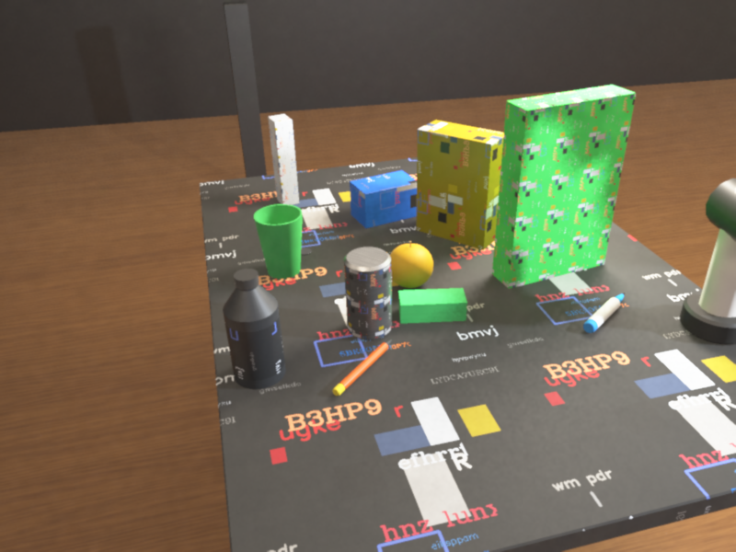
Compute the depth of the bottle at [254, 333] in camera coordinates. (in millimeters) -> Approximately 804 mm.
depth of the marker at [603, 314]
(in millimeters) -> Approximately 948 mm.
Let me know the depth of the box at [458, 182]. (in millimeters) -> Approximately 1125 mm.
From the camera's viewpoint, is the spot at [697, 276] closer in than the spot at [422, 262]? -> No.
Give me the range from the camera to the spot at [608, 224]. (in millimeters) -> Approximately 1061 mm.
